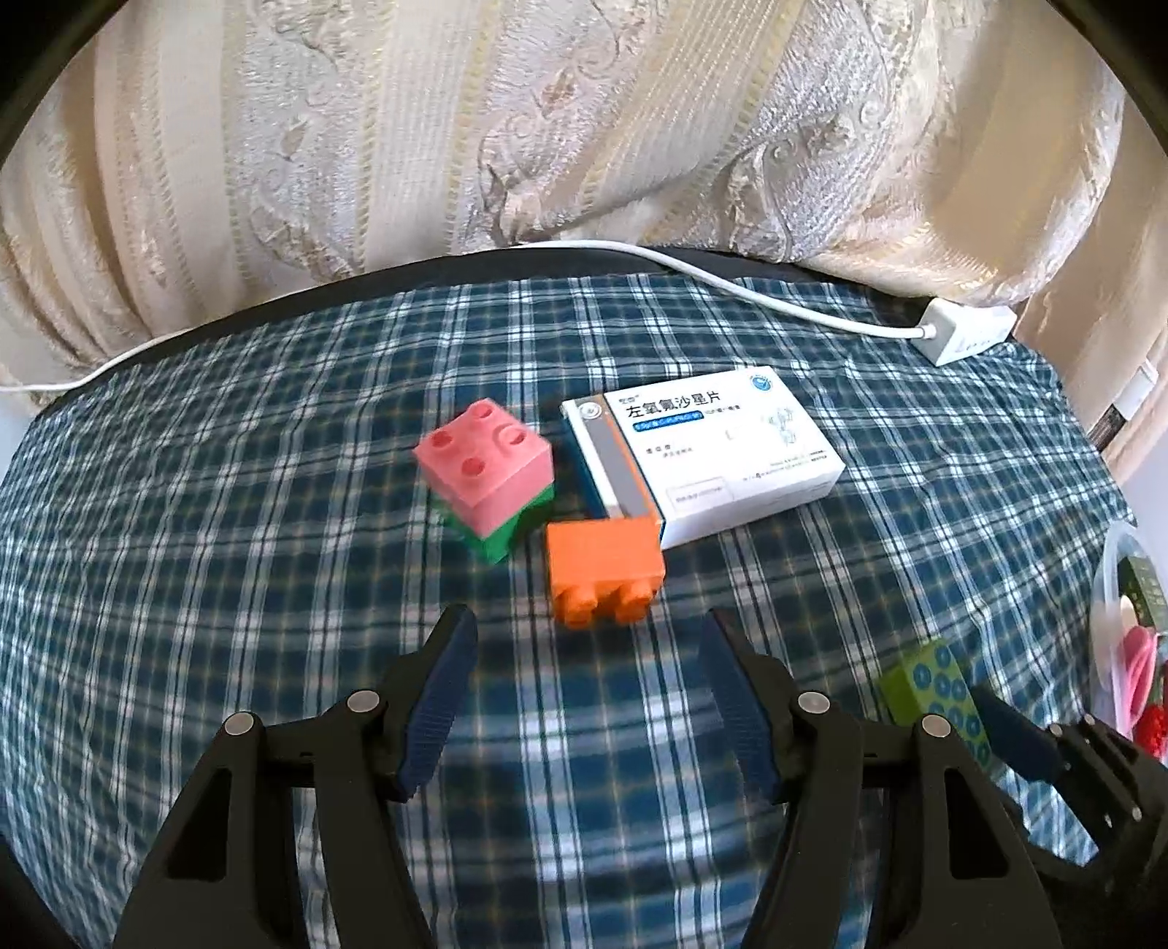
**What is the camera-frame offset (left/right, up/down, forward/back) of the white box near 709,453 relative to the orange brick near 604,570?
A: 1.5 inches to the right, 1.4 inches down and 1.5 inches forward
B: 1.5 inches to the left, 1.4 inches up and 1.5 inches forward
C: 1.5 inches to the right, 1.4 inches up and 1.5 inches forward
D: 1.5 inches to the left, 1.4 inches down and 1.5 inches forward**
C

**Quick one: the orange brick near 604,570 narrower than 0.53 inches?
A: Yes
B: No**
B

